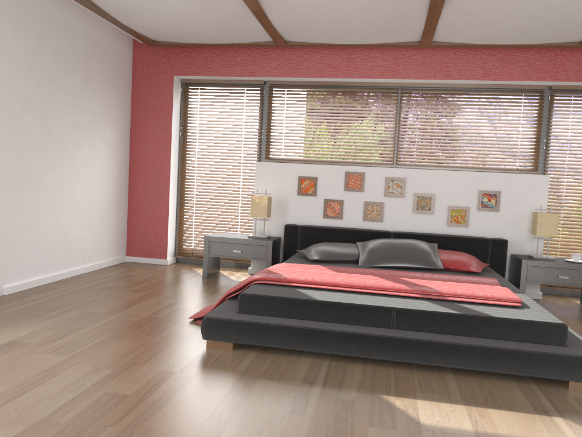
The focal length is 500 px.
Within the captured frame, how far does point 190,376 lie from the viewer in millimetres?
2503

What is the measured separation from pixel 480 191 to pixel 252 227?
92.0 inches

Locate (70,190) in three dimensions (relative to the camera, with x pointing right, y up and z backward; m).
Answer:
(-2.05, 0.26, -4.67)

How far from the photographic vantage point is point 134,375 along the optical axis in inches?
97.9

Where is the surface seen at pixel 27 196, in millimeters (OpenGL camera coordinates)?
(-2151, 183, -4116)

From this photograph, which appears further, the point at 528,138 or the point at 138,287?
the point at 528,138

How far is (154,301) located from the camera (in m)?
3.99

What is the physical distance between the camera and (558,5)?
357 cm

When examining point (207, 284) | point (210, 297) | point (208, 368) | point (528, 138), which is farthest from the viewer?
point (528, 138)

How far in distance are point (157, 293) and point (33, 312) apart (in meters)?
1.00

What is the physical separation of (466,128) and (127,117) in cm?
366

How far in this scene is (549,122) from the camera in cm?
507

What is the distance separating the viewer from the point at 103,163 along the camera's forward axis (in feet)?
17.0

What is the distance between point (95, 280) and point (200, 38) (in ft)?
8.22

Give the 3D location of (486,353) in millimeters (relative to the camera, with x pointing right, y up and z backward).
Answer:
(1026, -709, -2649)

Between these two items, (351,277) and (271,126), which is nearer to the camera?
(351,277)

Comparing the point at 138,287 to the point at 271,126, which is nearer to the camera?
the point at 138,287

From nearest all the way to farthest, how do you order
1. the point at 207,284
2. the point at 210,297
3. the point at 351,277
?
1. the point at 351,277
2. the point at 210,297
3. the point at 207,284

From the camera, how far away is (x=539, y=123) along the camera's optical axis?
5.08m

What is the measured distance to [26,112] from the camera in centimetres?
405

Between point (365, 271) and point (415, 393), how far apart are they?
150 cm

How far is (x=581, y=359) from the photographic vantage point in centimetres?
257

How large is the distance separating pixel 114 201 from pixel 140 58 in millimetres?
1625
